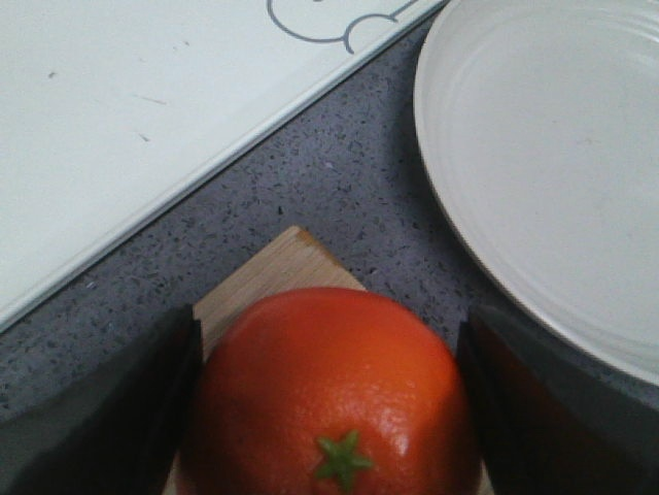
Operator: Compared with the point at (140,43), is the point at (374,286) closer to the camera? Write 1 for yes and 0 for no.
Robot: 1
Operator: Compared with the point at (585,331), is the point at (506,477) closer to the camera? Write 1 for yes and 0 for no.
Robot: 1
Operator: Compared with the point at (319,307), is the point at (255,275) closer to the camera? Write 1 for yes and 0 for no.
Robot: 0
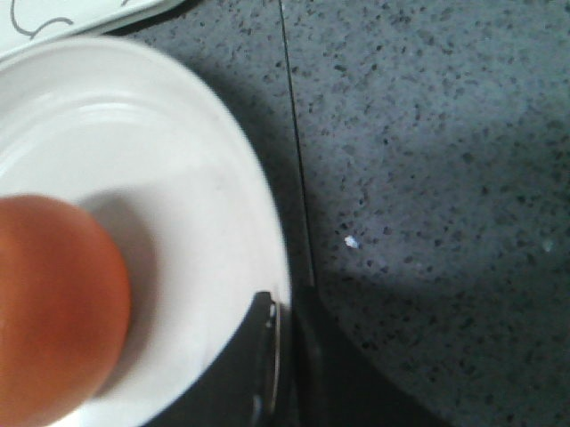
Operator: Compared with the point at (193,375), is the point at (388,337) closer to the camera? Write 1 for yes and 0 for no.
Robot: 0
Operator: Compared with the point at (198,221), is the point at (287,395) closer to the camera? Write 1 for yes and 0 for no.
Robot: 1
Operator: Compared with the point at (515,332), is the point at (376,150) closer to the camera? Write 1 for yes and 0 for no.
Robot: 0
